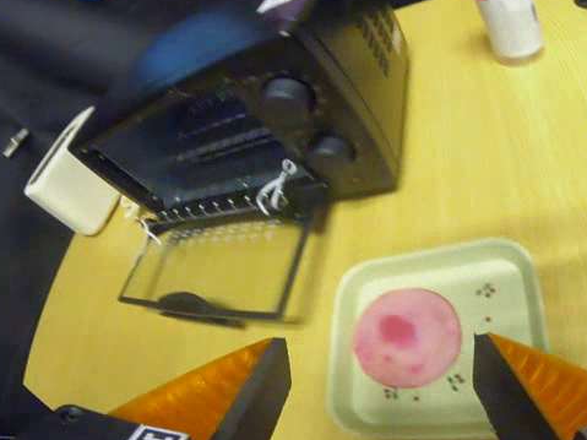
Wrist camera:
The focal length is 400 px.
Q1. What distance separates the surface at (368, 305) from the camera? Measure in cm. Round it. Leave out the unit.
A1. 29

Q2. What is the distance between the surface at (96, 380) and the surface at (306, 409), measured point to point? Measure in cm. Round it. Leave out the unit.
A2. 36

Q3. Which one is closer to the lens, the surface at (528, 288) or the surface at (96, 380), in this image?
A3. surface at (528, 288)

Q4. Along the viewing direction, how far away is the surface at (480, 175)? Measure in cm. Round it. Leave out the unit.
A4. 30

Q5. Where along the depth axis is the surface at (306, 409), counting from the camera? Measure in cm. Round it. Leave out the unit.
A5. 28

Q6. 60 cm — is the surface at (228, 286) closer than that to the camera? True or false?
A6. true

Q7. From this vantage point, how far off is the surface at (340, 402)? Measure in cm. Round it. Leave out the unit.
A7. 26

